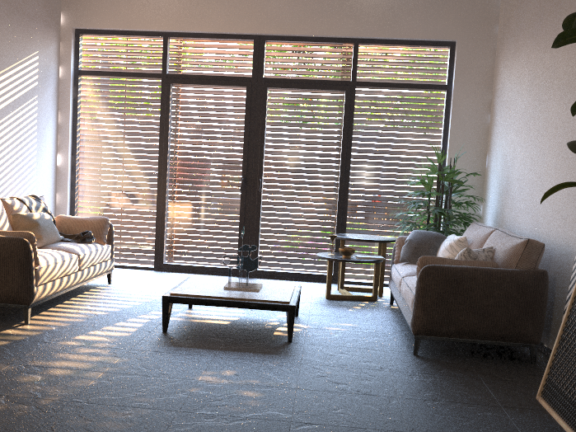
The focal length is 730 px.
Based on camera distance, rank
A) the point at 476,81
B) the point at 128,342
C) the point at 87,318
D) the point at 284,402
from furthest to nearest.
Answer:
the point at 476,81
the point at 87,318
the point at 128,342
the point at 284,402

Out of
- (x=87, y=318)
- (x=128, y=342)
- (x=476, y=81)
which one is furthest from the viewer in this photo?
(x=476, y=81)

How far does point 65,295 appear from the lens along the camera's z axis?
274 inches

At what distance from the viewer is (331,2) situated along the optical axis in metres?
8.62

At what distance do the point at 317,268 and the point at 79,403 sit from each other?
17.6 feet

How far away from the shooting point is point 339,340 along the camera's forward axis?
5793 mm

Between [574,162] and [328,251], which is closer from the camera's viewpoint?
[574,162]

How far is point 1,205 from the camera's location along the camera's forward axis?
6.58m

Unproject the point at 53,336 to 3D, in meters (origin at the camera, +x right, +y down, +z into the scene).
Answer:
(-1.73, 0.89, 5.27)

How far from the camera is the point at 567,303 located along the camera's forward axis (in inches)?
195

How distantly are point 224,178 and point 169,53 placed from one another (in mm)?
1661

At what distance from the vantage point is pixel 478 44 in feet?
28.1

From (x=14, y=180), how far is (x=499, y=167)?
17.0 ft

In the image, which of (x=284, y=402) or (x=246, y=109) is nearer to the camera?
(x=284, y=402)

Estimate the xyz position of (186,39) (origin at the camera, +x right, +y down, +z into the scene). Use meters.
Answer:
(-1.23, -2.14, 8.91)

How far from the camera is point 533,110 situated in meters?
6.76

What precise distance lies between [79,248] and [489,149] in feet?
15.4

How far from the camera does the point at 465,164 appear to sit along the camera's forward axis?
8.63 m

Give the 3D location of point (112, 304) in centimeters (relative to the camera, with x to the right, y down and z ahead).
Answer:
(-162, 82, 665)

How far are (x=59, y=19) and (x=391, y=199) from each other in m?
4.55

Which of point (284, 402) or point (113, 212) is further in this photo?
point (113, 212)

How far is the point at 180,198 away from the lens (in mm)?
9023

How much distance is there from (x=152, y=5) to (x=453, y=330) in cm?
552
